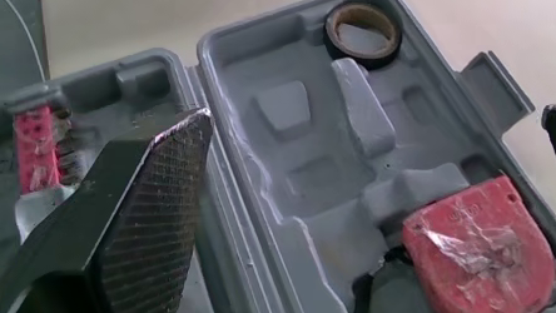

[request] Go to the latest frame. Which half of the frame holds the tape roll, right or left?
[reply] right
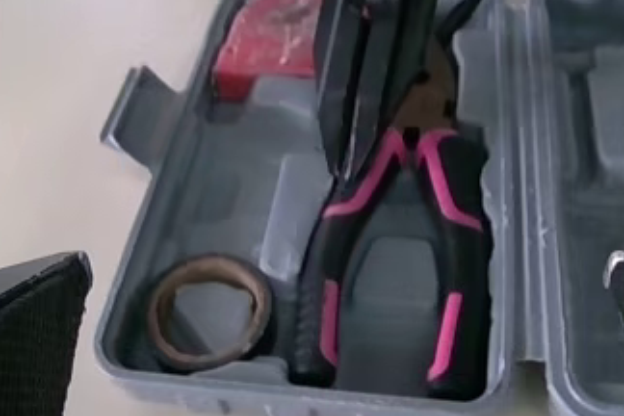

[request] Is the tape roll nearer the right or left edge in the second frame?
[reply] left
